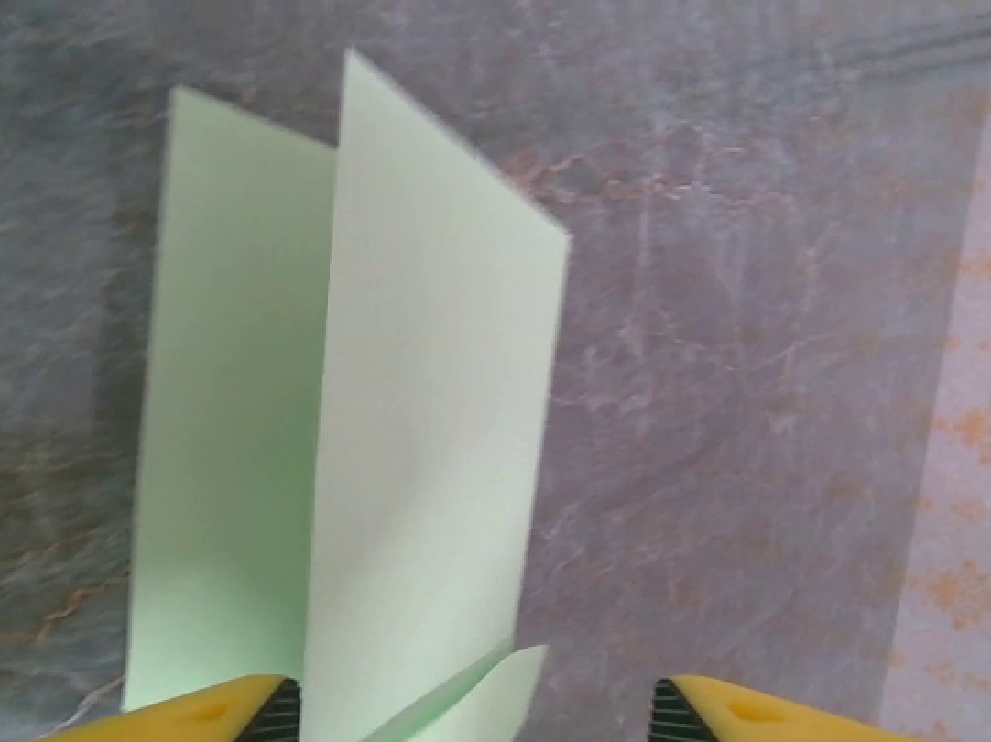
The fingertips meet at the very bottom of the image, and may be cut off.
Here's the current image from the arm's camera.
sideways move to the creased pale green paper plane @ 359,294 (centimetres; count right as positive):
-2.1
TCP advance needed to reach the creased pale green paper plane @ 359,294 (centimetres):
5.7
